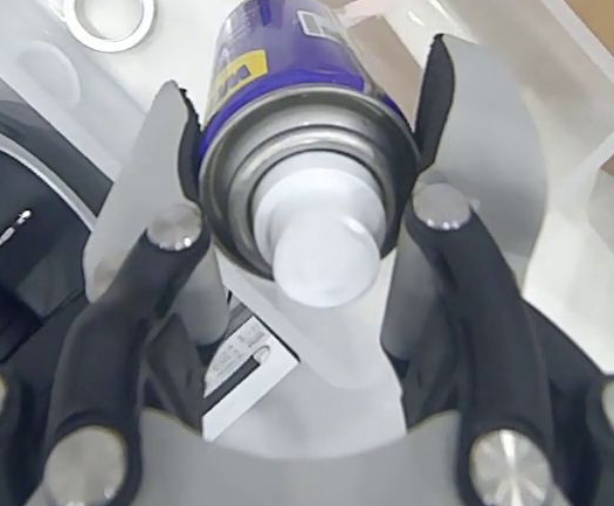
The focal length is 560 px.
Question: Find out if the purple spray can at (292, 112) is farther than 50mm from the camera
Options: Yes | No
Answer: Yes

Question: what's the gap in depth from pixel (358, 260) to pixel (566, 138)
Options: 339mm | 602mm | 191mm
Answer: 191mm

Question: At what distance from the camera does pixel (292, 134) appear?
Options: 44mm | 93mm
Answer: 93mm

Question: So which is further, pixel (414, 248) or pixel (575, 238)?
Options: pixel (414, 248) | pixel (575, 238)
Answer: pixel (575, 238)

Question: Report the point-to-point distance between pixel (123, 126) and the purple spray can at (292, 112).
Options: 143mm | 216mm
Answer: 216mm

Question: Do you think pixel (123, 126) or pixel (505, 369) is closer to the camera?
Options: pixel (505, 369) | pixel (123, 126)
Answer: pixel (505, 369)

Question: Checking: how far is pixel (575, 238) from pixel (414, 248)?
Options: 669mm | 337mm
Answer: 337mm

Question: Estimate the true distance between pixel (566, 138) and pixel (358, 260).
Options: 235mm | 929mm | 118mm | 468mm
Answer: 235mm

